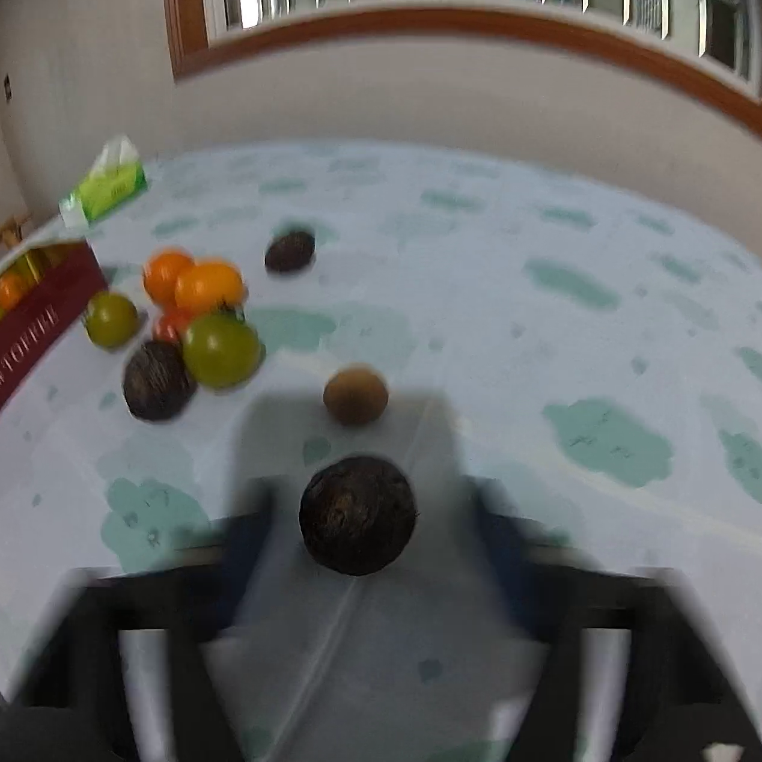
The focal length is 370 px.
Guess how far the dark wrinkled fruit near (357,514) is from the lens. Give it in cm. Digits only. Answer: 10.1
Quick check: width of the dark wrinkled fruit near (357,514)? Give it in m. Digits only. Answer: 0.036
